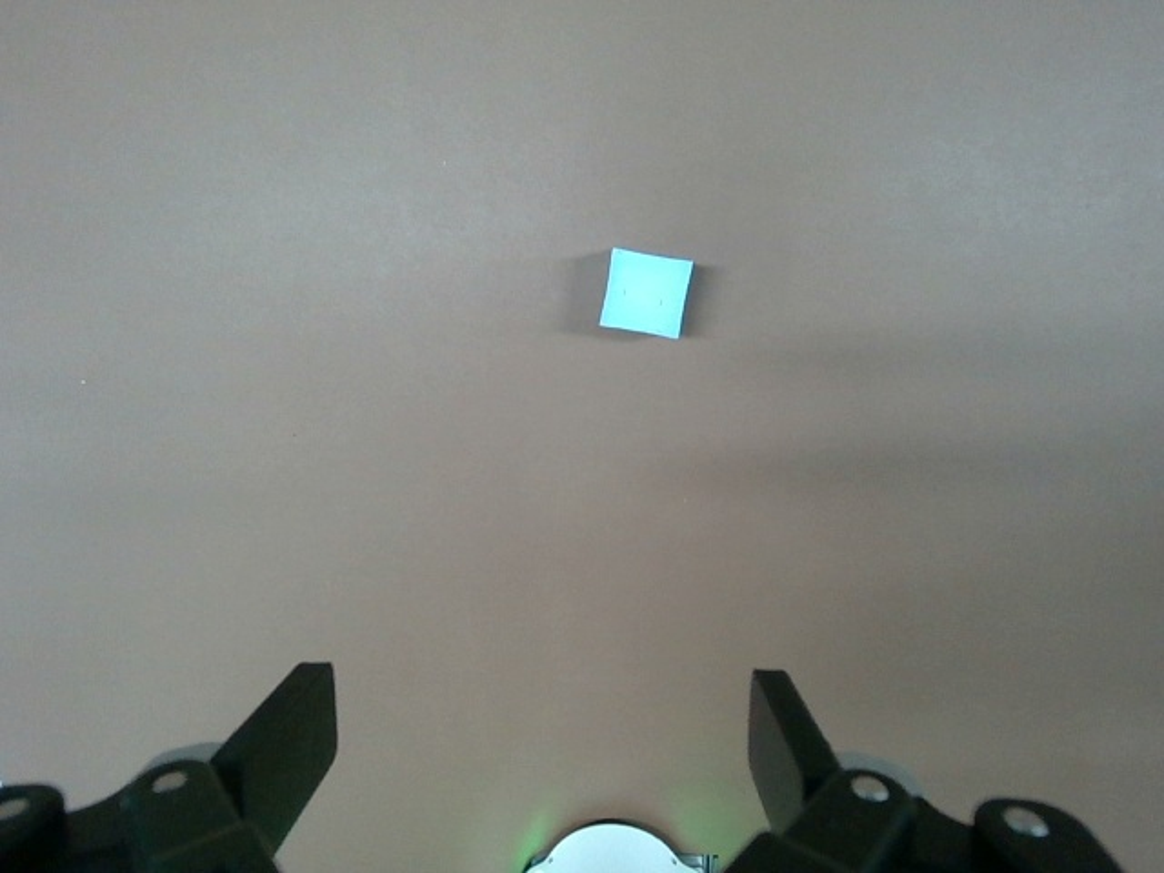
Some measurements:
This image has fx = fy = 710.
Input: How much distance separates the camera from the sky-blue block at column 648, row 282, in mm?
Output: 536
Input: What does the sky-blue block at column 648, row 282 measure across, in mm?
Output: 60
